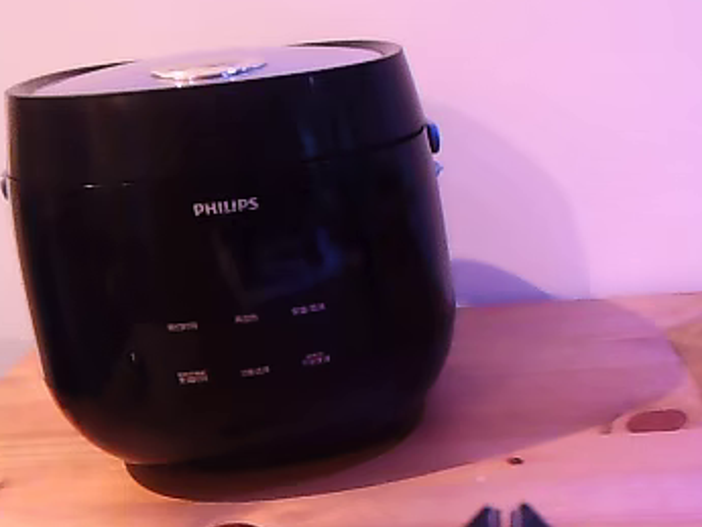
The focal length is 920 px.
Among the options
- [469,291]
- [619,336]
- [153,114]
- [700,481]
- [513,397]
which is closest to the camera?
[153,114]

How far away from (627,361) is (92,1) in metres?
0.480

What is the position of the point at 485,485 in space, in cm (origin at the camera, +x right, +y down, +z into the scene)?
(7.1, 11.9, 48.2)

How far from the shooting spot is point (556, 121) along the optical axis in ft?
2.369

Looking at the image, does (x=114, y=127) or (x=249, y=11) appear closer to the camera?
(x=114, y=127)

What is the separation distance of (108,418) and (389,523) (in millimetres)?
151

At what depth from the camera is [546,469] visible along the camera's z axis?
19.35 inches

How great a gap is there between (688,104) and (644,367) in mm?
225

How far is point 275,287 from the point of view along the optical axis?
45.0cm

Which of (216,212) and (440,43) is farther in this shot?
(440,43)

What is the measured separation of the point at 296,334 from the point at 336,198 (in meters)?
0.070

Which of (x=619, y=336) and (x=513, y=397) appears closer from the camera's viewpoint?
(x=513, y=397)

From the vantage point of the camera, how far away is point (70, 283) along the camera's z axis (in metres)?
0.456

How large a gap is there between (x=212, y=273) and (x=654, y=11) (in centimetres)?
42.3

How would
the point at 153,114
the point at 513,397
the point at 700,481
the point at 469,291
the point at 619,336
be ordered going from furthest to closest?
1. the point at 469,291
2. the point at 619,336
3. the point at 513,397
4. the point at 700,481
5. the point at 153,114

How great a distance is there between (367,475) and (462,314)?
27.3cm

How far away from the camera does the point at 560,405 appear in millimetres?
568

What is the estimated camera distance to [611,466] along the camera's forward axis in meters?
0.486

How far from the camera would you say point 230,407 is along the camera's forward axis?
0.470 meters

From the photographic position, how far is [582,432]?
0.530m

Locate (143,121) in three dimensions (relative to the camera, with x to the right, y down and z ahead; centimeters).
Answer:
(-8.8, -6.1, 42.2)

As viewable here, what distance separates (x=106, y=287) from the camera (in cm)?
45.0

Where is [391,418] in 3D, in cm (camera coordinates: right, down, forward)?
(2.2, 8.7, 51.1)
